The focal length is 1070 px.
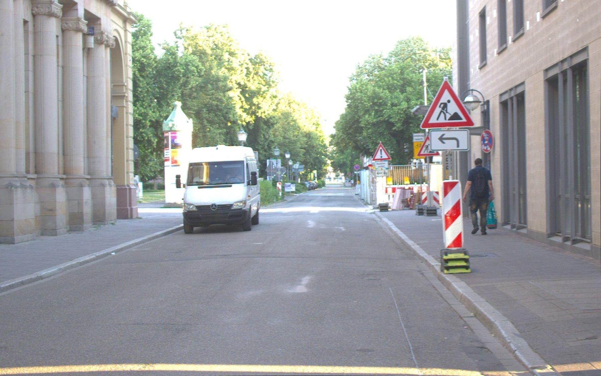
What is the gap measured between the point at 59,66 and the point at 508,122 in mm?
11479

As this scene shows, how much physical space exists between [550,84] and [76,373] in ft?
49.4

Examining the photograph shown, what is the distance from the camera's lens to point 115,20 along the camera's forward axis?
33263 mm

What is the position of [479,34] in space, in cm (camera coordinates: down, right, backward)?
(-453, 552, -3275)

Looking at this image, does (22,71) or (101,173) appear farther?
(101,173)

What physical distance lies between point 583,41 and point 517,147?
28.7 feet

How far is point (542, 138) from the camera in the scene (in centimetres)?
2249

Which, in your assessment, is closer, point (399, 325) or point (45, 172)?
point (399, 325)

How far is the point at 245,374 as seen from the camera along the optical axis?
334 inches

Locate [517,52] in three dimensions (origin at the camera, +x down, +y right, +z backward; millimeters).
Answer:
(-3118, 5228, -25540)

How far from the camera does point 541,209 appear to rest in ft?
74.3

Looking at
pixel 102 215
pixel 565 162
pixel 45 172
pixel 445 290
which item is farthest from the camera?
pixel 102 215

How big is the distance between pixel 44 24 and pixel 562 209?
13958 mm

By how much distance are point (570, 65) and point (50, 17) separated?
1374 centimetres

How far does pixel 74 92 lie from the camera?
30056 millimetres

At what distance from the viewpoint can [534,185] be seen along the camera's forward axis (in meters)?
24.7

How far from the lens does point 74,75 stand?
3008 centimetres

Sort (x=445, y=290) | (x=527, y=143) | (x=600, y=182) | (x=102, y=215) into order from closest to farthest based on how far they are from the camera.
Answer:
1. (x=445, y=290)
2. (x=600, y=182)
3. (x=527, y=143)
4. (x=102, y=215)

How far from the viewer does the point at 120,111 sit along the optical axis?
111ft

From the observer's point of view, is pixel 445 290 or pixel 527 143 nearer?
pixel 445 290

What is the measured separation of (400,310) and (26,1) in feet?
49.7

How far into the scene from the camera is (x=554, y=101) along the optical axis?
21.0 metres

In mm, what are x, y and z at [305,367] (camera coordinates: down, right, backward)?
(1481, 62, -8730)
